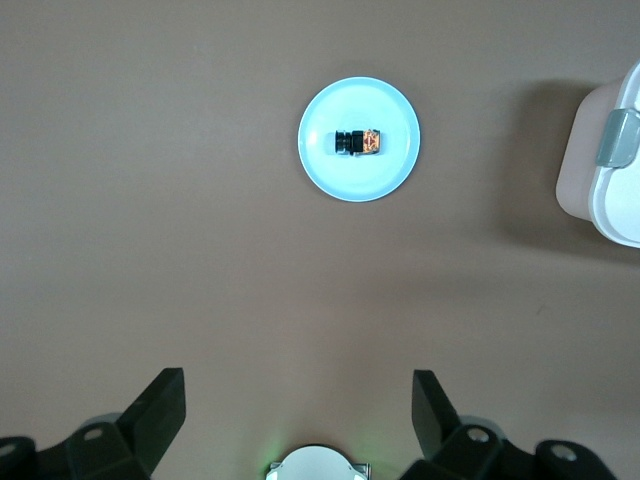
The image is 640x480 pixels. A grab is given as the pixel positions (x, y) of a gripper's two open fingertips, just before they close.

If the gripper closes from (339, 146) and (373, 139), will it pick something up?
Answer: No

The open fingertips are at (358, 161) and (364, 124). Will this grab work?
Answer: Yes

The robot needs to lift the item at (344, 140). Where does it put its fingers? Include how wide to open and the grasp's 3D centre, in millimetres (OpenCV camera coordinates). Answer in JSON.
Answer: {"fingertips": [[355, 125], [358, 160]], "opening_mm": 54, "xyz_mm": [52, -158, 603]}

